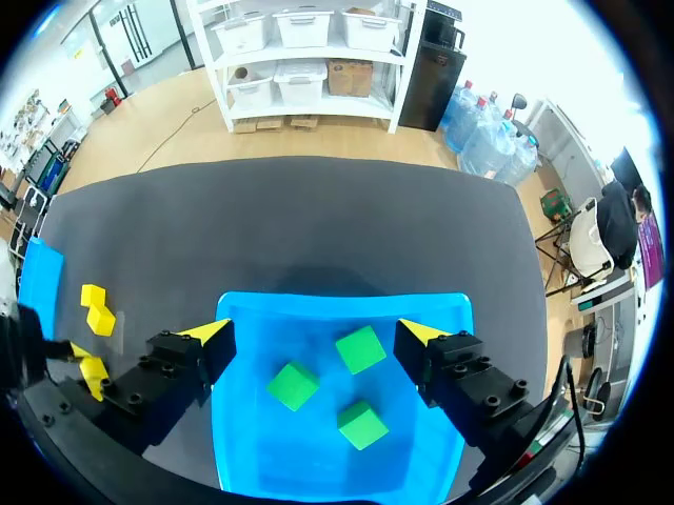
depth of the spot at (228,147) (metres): 1.23
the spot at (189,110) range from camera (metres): 1.47
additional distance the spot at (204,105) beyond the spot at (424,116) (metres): 0.29
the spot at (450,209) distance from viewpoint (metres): 0.24
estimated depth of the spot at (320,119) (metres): 1.31
